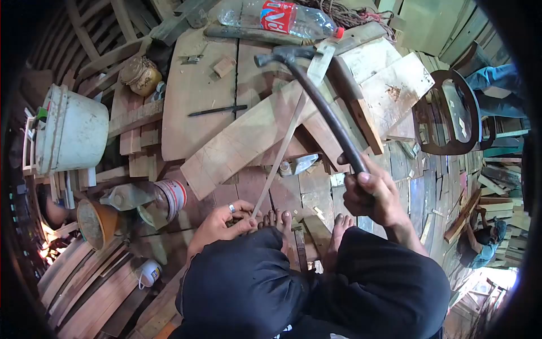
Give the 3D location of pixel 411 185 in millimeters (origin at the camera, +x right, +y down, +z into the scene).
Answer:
(1058, 87, 962)

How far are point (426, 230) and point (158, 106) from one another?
181.9 cm

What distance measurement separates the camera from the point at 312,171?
39.87 inches

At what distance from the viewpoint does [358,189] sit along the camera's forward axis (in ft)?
0.727

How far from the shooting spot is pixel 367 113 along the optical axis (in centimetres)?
28.5

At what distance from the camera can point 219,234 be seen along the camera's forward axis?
0.281 metres

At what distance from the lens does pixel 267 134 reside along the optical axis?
329 millimetres

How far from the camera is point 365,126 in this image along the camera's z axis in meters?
0.293

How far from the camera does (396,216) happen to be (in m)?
0.197

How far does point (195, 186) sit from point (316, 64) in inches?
13.61

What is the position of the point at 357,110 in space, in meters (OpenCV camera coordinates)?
(0.173, -0.123, 0.292)

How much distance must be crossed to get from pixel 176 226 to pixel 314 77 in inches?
48.22

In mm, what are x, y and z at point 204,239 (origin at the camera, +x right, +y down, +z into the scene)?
(-116, 119, 283)

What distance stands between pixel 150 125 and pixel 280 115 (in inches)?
17.50

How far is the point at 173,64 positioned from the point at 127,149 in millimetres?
346

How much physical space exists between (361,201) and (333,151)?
0.126 m

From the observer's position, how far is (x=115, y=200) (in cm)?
51.9

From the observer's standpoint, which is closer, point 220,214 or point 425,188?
point 220,214

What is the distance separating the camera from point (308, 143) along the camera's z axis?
34.0 centimetres
